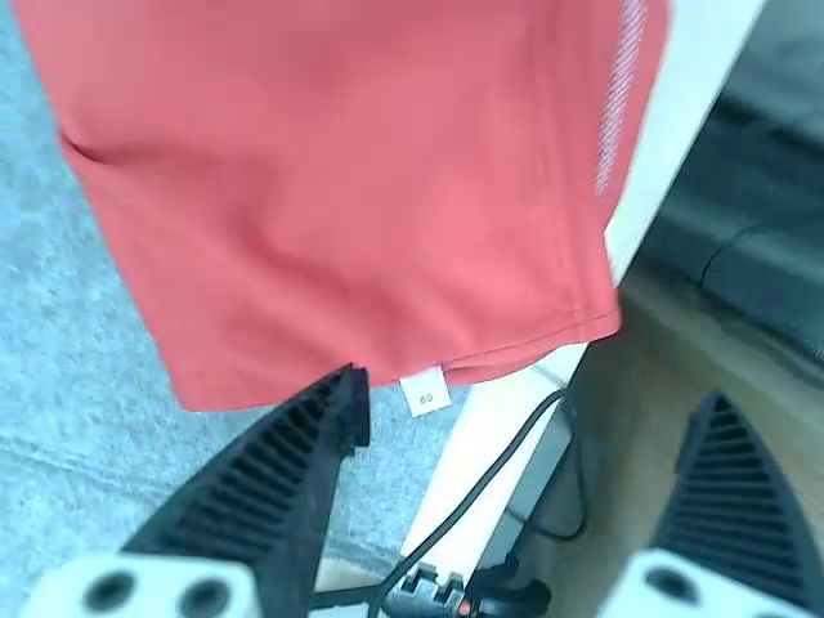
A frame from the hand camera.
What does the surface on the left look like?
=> Pale blue-grey and speckled
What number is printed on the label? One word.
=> 60
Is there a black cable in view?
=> Yes, there is.
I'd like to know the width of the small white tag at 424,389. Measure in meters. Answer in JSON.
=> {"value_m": 0.018}
